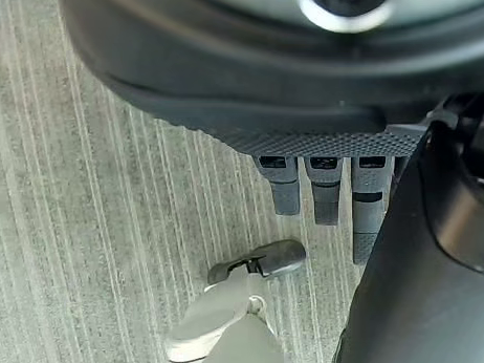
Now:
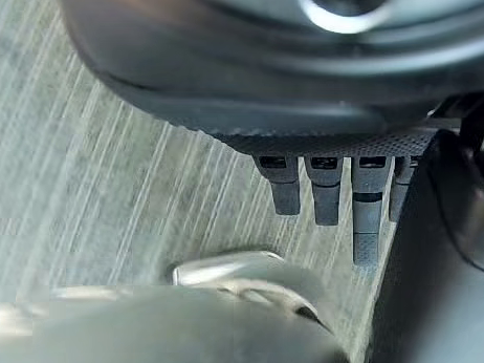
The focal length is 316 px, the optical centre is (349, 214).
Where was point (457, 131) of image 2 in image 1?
on the gripper
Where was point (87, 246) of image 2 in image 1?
[75, 202]
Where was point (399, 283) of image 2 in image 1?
on the gripper
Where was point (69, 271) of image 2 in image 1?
[70, 229]
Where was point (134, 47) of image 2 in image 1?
on the gripper
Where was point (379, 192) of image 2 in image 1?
on the gripper
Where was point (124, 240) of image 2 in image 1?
[106, 188]
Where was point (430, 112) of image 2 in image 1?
on the gripper
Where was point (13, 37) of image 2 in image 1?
out of view
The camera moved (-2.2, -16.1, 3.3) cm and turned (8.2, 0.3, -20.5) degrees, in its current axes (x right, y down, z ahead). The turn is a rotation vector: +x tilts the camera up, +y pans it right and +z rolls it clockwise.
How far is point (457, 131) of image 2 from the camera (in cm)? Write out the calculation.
In image 1: it moves with the camera, so can't triangulate
Depth ≈ 6.4 cm
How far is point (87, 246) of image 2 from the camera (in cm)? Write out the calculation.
In image 1: (75, 202)
Lens distortion: small
Without the rotation = (75, 202) rotated by (-8.2, -0.3, 20.5) degrees = (90, 152)
Disparity in y = 152 - 246 = -94 px
Pixels from centre = 152 - 214 = -62 px
Depth = (focal length × move down - pixels from centre × move ahead) / disparity = (316 × (-16.1) - (-62) × 3.3) / (-94) = (-5087.6 - (-204.6)) / (-94) = -4883 / (-94) = 51.9 cm
